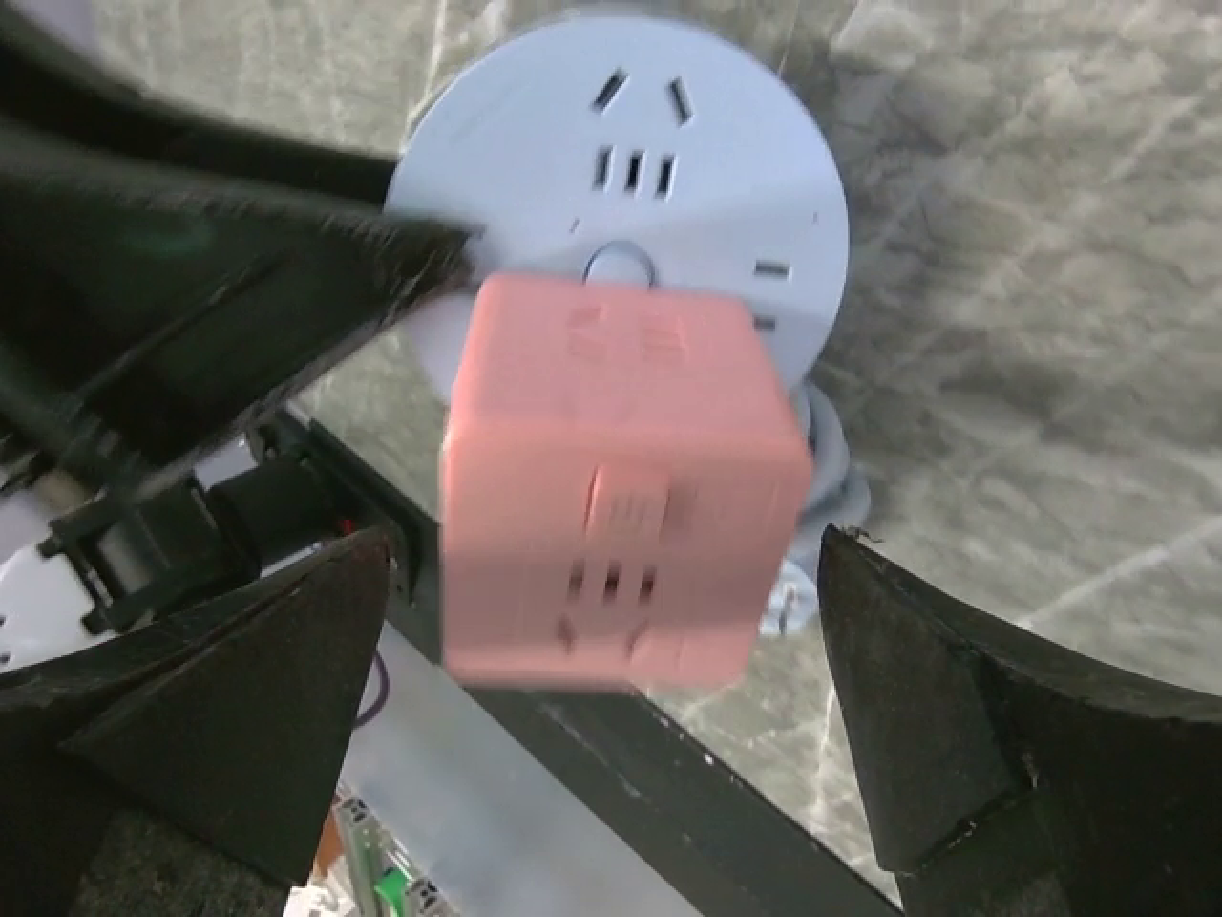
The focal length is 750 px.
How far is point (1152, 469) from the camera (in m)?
0.175
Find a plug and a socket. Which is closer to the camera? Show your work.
Plug: at (611, 507), depth ≈ 11.6 cm
Socket: at (631, 153), depth ≈ 15.1 cm
Depths: 11.6 < 15.1
Closer to the camera: plug
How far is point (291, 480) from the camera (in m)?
0.470
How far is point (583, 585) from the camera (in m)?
0.125
